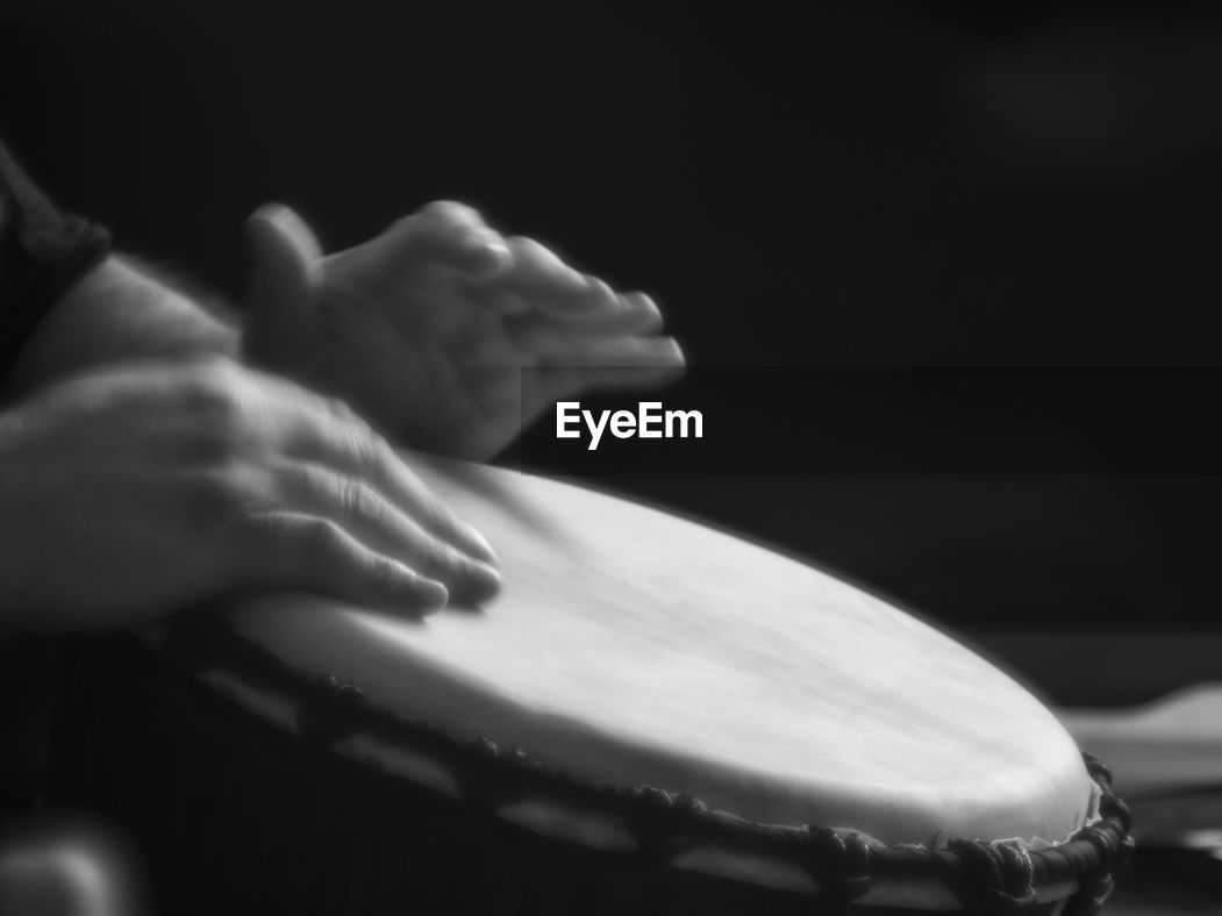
Measured from the camera, the farther of pixel (421, 738) and pixel (299, 333) is pixel (299, 333).
Relative to the camera, the drum rim at (674, 810) sits at a depth of 74.2 cm.
Going straight from the drum rim at (674, 810) to pixel (299, 333) covers 34.1 cm.
The camera sees pixel (145, 600) at a depth of 75.5 cm.
The photo places pixel (33, 487) at a depth of 73.6 cm.
